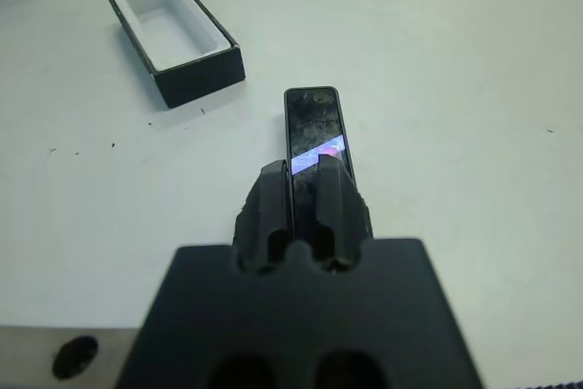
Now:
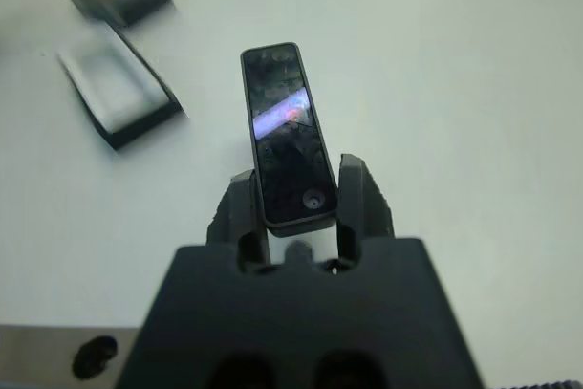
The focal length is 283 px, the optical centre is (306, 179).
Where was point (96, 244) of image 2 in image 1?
[140, 205]
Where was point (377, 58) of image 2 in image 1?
[460, 46]
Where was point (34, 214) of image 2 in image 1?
[65, 162]
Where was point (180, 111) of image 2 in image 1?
[240, 70]
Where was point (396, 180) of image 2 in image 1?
[488, 179]
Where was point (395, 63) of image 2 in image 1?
[480, 54]
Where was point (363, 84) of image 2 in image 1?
[446, 71]
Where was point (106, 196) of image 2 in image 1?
[153, 152]
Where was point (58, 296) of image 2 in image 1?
[92, 260]
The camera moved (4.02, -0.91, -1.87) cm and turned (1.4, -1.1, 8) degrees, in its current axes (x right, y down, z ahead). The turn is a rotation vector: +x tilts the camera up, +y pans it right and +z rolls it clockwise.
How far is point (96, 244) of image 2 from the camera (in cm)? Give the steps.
In image 1: (140, 205)
Lens distortion: small
Without the rotation = (140, 205) rotated by (-1.4, 1.1, -8) degrees = (152, 234)
Disparity in x = 152 - 96 = 56 px
Pixels from centre = 152 - 306 = -154 px
Depth = (focal length * move right - pixels from centre * move ahead) / disparity = (283 * 4.02 - (-154) * (-1.87)) / 56 = (1137.66 - 287.98) / 56 = 849.68 / 56 = 15.2 cm
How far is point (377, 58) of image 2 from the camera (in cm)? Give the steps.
In image 1: (460, 46)
Lens distortion: small
Without the rotation = (460, 46) rotated by (-1.4, 1.1, -8) degrees = (446, 33)
Disparity in x = 446 - 377 = 69 px
Pixels from centre = 446 - 306 = 140 px
Depth = (focal length * move right - pixels from centre * move ahead) / disparity = (283 * 4.02 - 140 * (-1.87)) / 69 = (1137.66 - (-261.8)) / 69 = 1399.46 / 69 = 20.3 cm
